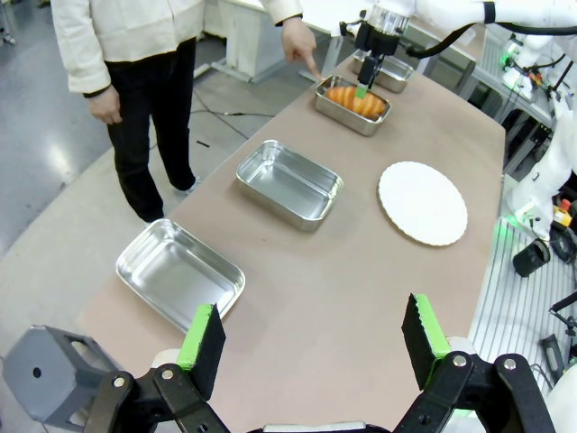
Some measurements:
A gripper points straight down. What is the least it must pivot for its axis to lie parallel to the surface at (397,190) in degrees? around 83 degrees
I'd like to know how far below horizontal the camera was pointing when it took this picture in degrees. around 56 degrees
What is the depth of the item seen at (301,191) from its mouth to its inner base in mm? around 48 millimeters
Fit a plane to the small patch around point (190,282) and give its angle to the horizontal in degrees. around 0 degrees
